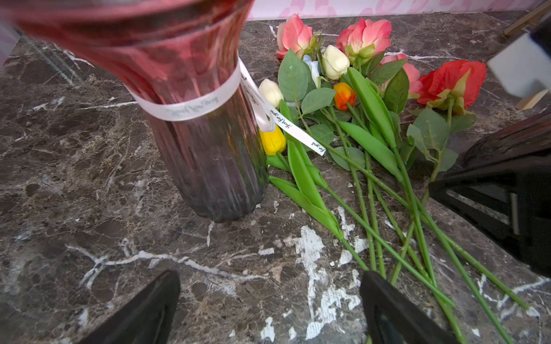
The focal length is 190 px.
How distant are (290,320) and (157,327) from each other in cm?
15.9

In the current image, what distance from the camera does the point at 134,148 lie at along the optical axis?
27.3 cm

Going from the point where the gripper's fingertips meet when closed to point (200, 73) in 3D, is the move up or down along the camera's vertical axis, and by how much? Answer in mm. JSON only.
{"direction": "up", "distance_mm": 88}

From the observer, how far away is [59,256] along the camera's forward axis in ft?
0.703

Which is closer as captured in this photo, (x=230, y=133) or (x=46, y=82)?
(x=230, y=133)

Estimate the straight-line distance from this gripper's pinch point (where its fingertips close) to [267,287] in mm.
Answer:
131

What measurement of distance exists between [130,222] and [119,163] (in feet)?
0.273

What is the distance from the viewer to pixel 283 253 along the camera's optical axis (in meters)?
0.222

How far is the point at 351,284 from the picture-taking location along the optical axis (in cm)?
21.2

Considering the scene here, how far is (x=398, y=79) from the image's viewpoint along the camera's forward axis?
269 millimetres

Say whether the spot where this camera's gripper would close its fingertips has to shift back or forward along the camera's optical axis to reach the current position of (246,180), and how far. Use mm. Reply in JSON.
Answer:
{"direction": "forward", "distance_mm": 71}

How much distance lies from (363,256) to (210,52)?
9.52 inches

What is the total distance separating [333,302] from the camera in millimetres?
205

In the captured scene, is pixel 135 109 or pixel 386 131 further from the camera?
pixel 135 109

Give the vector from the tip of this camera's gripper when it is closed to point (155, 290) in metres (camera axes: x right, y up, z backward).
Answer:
(-0.046, 0.006, 0.018)

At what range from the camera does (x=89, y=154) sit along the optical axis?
0.877ft

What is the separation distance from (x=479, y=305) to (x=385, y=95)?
25.7cm

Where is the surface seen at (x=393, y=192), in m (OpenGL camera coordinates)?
(0.157, -0.025, -0.244)

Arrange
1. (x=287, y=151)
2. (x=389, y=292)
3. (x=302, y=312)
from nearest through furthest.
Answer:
(x=389, y=292)
(x=302, y=312)
(x=287, y=151)

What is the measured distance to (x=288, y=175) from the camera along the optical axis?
0.858ft

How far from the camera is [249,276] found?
21.2 centimetres

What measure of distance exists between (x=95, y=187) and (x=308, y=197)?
271mm

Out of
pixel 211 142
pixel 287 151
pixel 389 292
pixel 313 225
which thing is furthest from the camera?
pixel 287 151

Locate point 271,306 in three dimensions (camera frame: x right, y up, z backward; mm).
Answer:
(3, -133, -201)

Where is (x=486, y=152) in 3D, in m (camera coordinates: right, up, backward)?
(0.281, 0.022, -0.249)

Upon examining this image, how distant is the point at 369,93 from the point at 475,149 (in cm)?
16.8

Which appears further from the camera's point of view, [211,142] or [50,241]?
[50,241]
